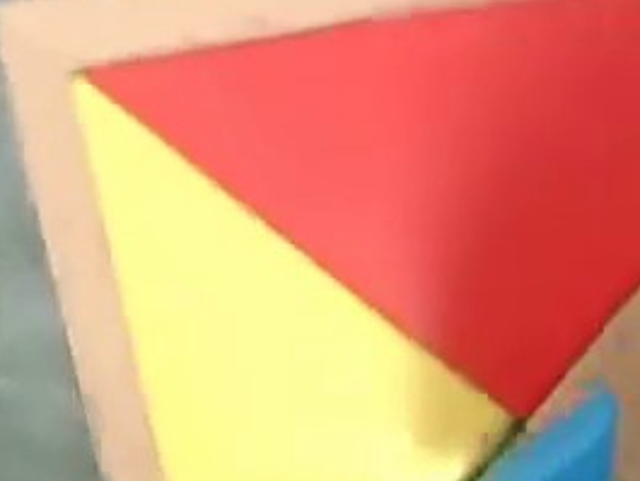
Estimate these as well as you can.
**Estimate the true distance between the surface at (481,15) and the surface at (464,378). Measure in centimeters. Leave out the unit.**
4.4

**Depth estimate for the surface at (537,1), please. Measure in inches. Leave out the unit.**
4.8

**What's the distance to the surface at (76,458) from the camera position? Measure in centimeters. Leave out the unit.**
17.5

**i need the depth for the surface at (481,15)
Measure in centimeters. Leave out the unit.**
12.4

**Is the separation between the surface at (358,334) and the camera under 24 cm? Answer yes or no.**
Yes.

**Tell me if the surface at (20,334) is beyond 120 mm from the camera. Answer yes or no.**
Yes.

